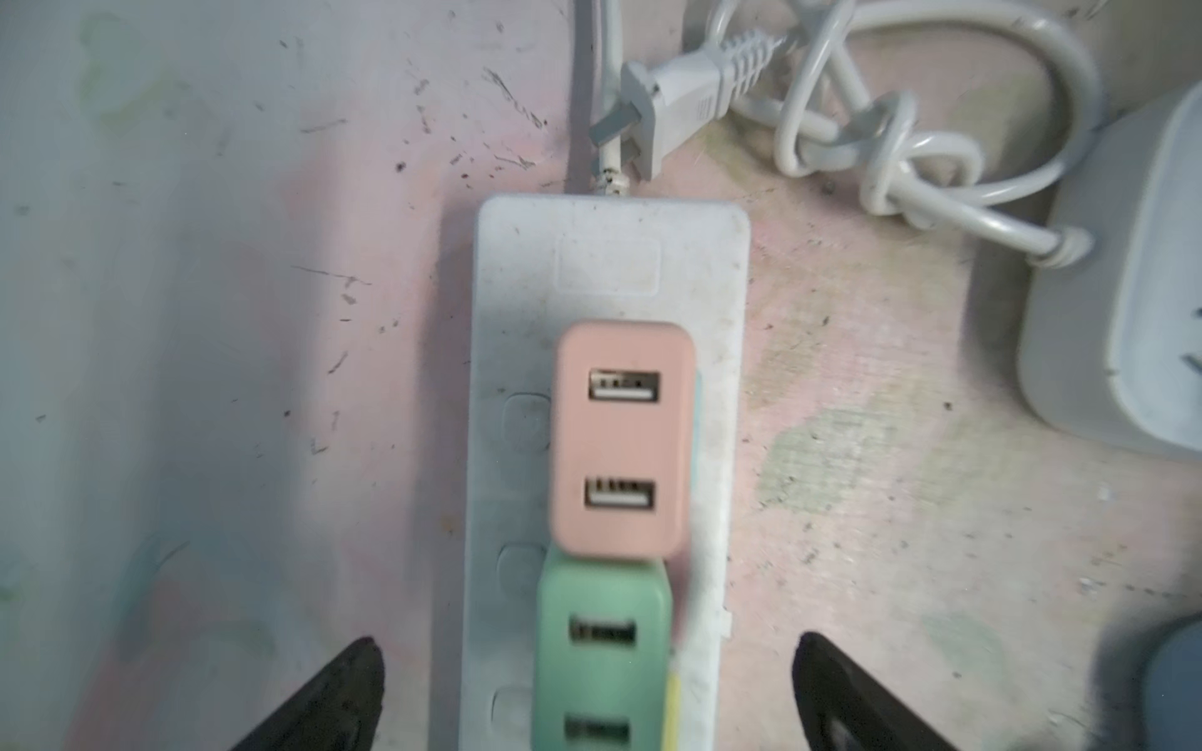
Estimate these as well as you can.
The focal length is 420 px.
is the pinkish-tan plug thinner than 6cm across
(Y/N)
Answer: Y.
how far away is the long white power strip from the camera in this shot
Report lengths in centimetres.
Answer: Approx. 12cm.
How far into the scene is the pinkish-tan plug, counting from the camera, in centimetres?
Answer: Approx. 8cm.
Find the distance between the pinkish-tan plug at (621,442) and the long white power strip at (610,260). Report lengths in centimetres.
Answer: Approx. 6cm.
